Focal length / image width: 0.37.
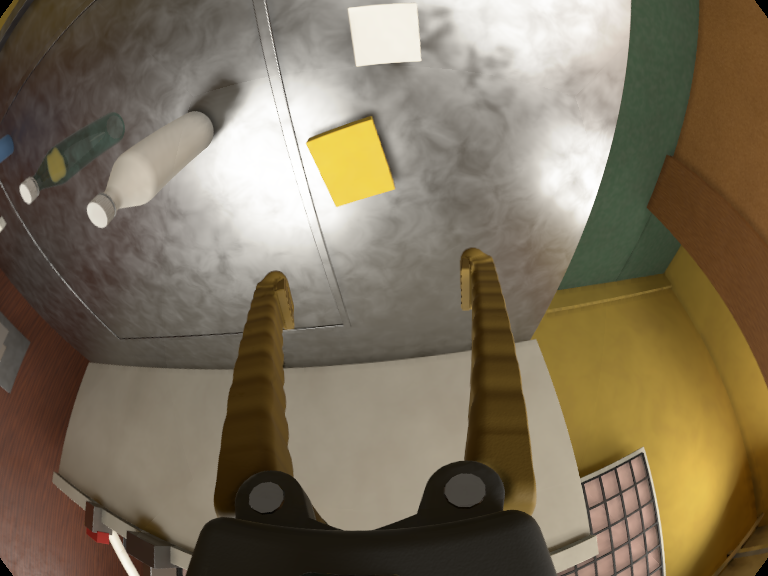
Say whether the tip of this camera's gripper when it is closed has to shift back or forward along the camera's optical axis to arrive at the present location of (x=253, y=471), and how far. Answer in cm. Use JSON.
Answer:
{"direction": "back", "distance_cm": 17.4}

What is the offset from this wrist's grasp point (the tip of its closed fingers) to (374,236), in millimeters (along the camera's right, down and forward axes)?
(-10, -90, 287)

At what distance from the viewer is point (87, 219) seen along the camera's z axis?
386 mm

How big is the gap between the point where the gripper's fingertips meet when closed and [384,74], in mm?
295

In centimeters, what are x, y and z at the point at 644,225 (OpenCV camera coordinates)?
(208.0, -49.9, 154.0)

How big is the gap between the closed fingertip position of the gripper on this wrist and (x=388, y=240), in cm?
30.9

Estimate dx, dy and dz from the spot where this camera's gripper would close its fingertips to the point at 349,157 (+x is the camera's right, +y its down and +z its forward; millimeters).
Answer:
(-42, -183, 145)

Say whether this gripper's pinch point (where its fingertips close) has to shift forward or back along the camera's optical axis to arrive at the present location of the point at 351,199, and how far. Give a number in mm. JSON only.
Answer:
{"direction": "forward", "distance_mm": 198}

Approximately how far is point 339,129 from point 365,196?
0.116 m

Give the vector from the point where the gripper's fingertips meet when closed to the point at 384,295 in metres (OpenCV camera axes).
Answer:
(0.009, 0.023, 0.413)

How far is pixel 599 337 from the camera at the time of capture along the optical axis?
68.33 inches

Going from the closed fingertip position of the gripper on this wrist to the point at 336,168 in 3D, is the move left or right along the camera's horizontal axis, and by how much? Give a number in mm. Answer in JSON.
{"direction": "left", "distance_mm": 62}

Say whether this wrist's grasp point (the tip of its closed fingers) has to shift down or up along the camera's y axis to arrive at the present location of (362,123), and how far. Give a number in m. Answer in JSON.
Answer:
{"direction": "up", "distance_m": 0.219}

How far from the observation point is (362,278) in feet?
1.972

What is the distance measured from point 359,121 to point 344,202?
133 mm

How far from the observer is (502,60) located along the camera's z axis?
0.943 feet

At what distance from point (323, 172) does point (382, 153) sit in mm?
92

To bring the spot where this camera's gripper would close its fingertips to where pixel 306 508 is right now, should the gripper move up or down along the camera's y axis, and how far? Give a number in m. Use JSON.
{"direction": "down", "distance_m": 0.055}

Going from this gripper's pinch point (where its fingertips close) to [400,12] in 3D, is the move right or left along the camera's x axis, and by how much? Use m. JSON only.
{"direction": "right", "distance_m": 0.024}

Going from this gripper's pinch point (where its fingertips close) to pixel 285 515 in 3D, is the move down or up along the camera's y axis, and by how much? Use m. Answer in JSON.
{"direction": "down", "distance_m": 0.056}
